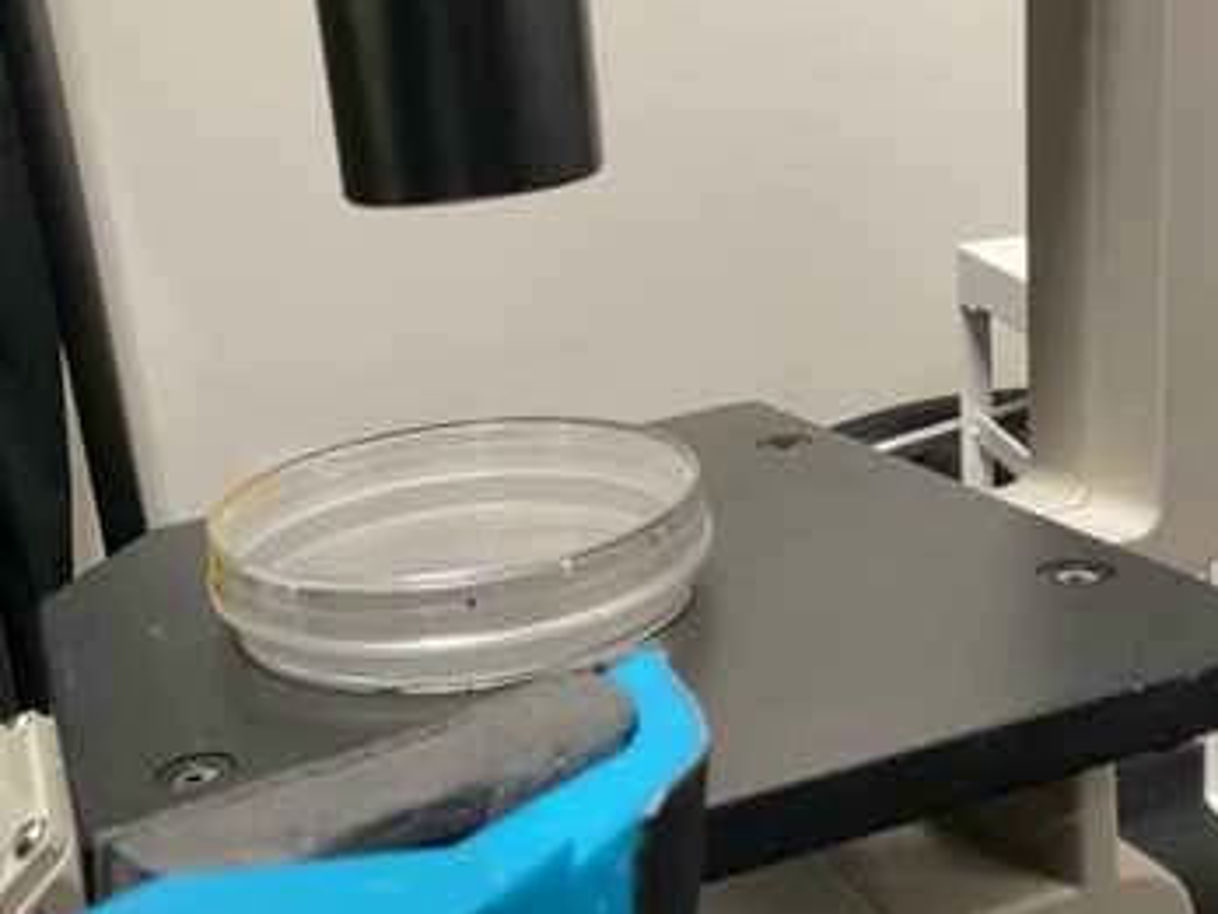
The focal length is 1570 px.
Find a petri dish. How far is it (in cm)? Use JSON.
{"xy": [474, 590], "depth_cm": 26.8}
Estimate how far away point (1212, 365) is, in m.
0.31
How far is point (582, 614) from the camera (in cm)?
27.3
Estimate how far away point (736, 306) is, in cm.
111.7
